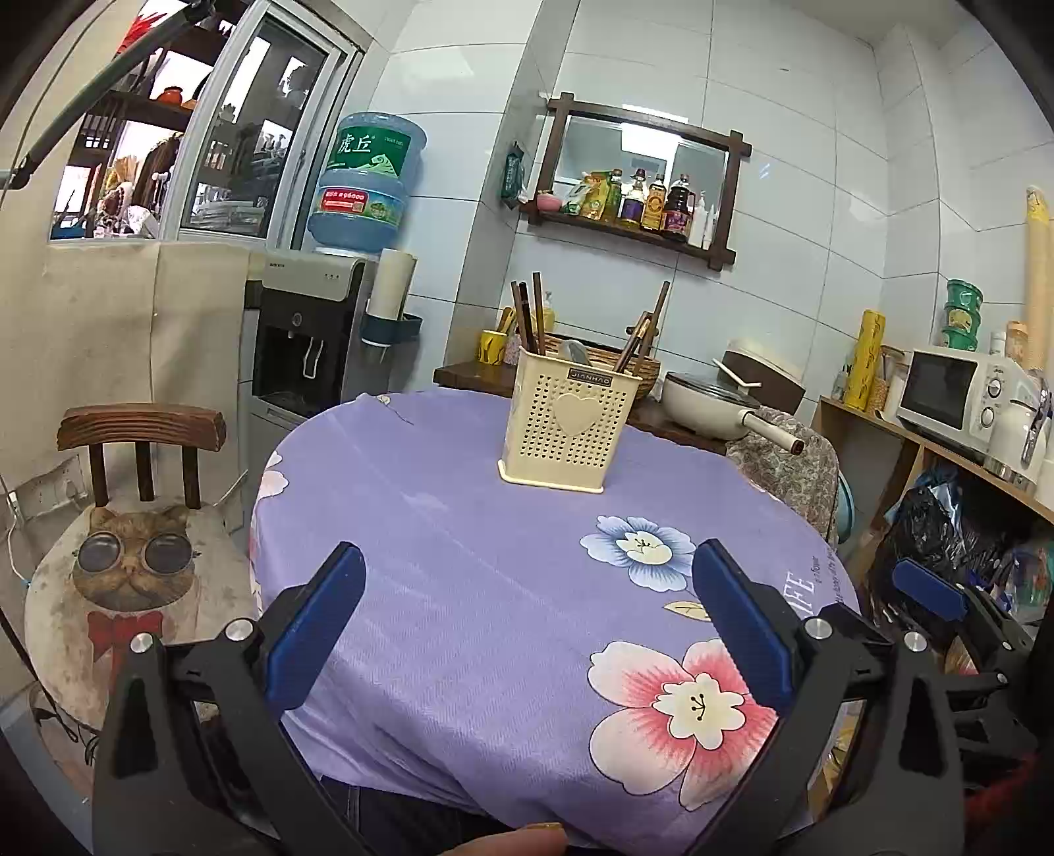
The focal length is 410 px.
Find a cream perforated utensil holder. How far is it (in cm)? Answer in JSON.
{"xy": [568, 411], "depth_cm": 46.6}
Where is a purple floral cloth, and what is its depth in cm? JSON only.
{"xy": [528, 661], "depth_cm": 22.6}
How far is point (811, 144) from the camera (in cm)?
102.2
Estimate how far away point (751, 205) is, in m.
1.176
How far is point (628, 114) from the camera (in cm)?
114.0
